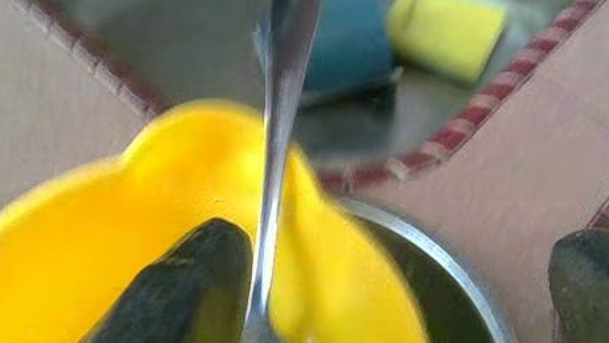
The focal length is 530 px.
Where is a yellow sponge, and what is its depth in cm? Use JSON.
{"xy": [447, 31], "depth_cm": 46.0}
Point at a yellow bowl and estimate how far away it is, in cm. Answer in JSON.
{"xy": [35, 279], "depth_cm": 13.6}
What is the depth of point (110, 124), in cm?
24.5
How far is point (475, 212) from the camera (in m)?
0.22
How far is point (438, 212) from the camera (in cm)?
22.3
